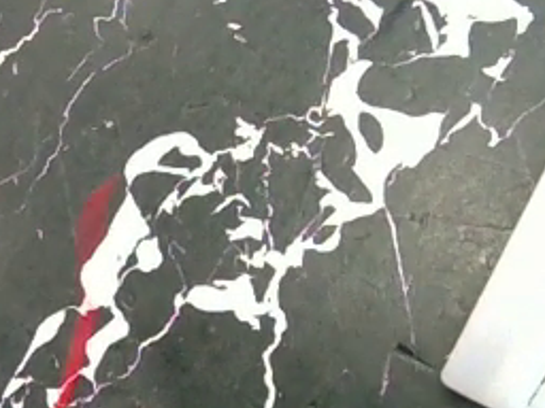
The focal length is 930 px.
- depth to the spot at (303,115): 229 mm
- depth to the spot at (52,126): 243 mm
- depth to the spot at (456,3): 227 mm
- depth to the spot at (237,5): 237 mm
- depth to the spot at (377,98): 226 mm
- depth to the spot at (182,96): 237 mm
